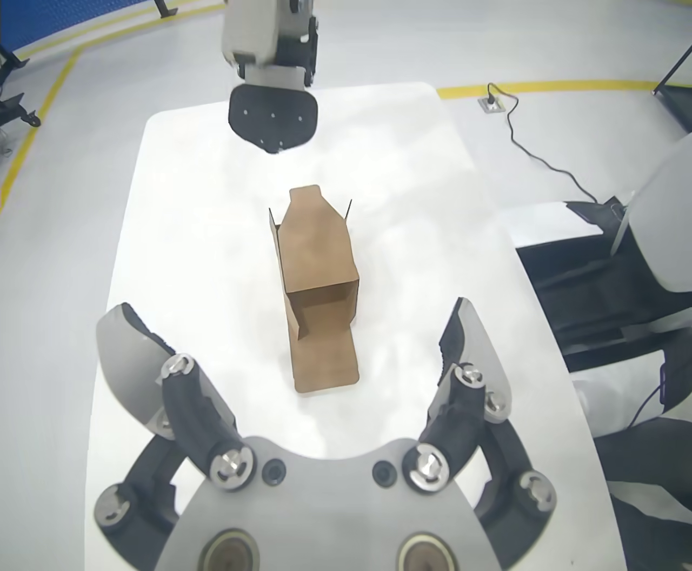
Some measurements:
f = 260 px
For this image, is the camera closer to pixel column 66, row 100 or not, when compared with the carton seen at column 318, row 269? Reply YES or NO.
NO

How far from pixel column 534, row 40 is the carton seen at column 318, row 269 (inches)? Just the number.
97.0

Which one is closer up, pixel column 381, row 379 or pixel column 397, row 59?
pixel column 381, row 379

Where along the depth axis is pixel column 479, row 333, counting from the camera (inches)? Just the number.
3.7

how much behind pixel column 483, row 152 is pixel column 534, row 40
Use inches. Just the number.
12.1

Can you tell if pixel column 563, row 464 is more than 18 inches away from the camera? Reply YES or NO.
NO

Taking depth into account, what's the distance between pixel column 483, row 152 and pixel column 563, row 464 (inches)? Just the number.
53.9

